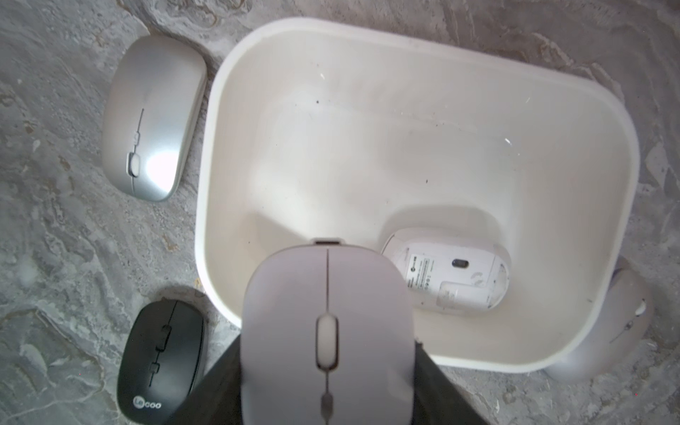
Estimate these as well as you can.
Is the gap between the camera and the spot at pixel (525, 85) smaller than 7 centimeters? Nope
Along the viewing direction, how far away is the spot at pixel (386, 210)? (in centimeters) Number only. 19.6
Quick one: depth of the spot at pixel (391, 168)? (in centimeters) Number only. 19.2
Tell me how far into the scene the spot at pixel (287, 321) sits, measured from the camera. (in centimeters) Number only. 6.8
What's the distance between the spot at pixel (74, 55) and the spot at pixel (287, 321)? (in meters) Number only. 0.247
